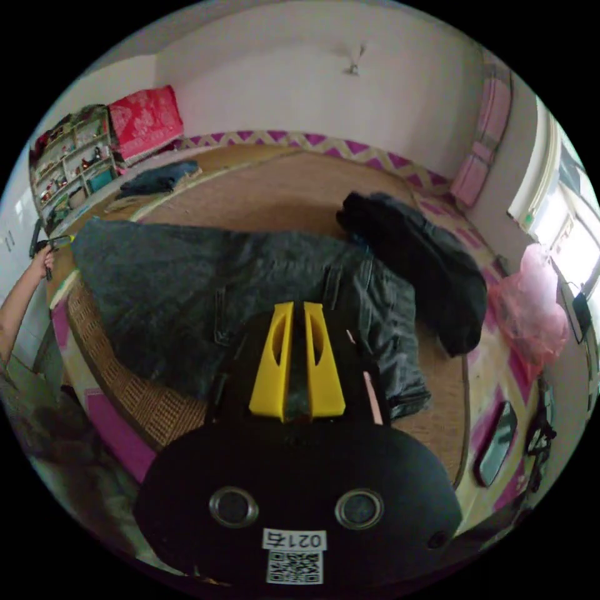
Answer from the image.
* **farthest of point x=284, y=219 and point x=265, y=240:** Point x=284, y=219.
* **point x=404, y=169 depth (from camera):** 44.2 in.
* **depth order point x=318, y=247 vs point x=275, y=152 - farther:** Point x=275, y=152.
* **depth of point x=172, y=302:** 9.9 in.
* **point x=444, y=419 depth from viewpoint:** 7.6 in.
